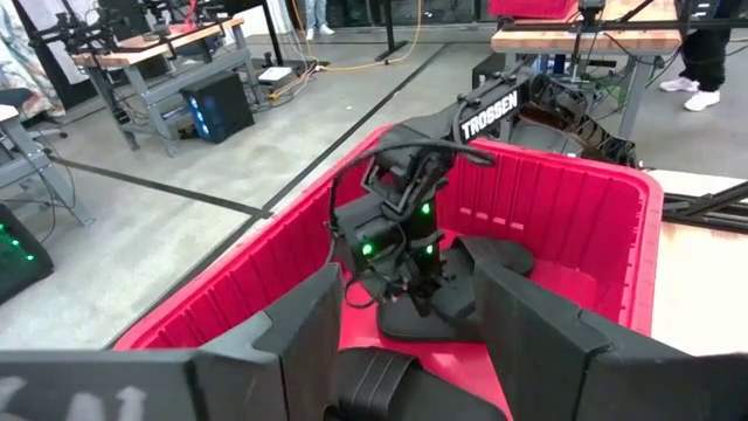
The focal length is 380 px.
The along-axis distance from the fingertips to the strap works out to two hundred ninety-two millimetres.
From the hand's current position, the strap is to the left.
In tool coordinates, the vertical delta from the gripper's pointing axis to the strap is two hundred ninety-five millimetres down.
